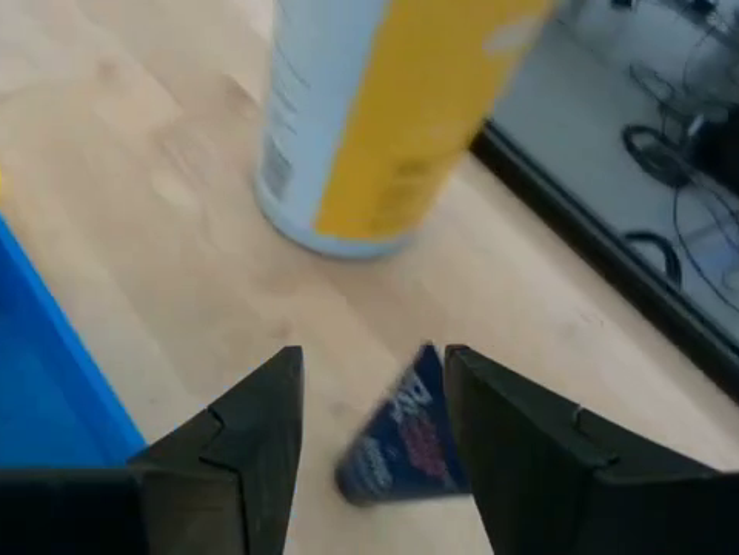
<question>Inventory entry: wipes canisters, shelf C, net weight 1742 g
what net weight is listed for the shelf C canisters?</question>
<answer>The listed net weight is 1742 g.</answer>
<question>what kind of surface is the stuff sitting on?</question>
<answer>a light wood tabletop</answer>
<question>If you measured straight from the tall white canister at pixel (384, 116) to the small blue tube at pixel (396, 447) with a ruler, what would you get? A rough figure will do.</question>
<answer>13 centimeters.</answer>
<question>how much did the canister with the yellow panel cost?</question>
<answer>can't tell from the photo</answer>
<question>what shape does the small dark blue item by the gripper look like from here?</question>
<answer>roughly triangular</answer>
